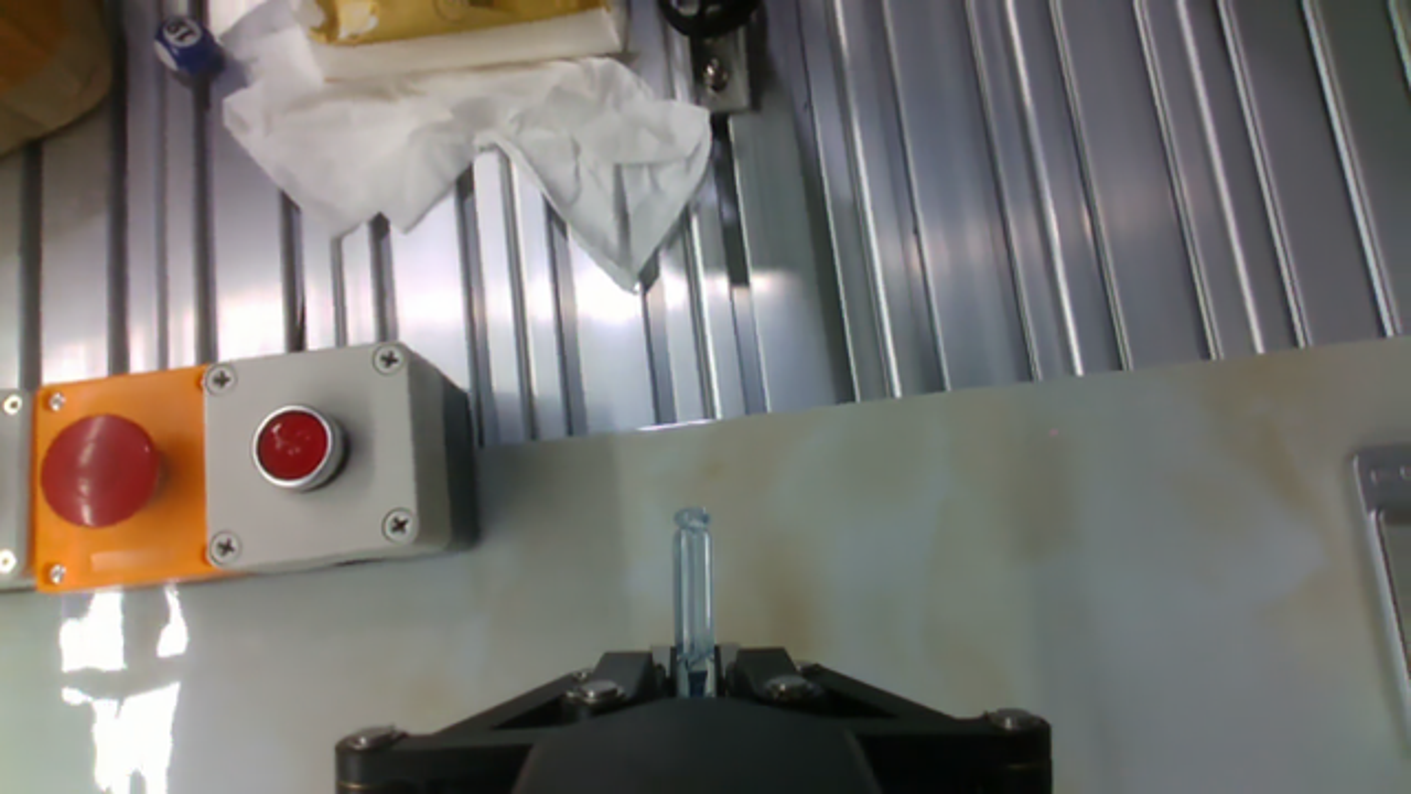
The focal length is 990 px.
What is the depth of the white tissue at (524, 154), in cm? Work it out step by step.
Real size ≈ 21.1 cm
Edges: (232, 95), (694, 189)
Size in pixels = √((694 - 232)² + (189 - 95)²) = 471 px
Depth = focal length · real size / size in pixels = 990 · 21.1 / 471 = 44.4 cm
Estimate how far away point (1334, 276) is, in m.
0.442
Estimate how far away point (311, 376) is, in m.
0.358
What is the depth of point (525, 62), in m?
0.452
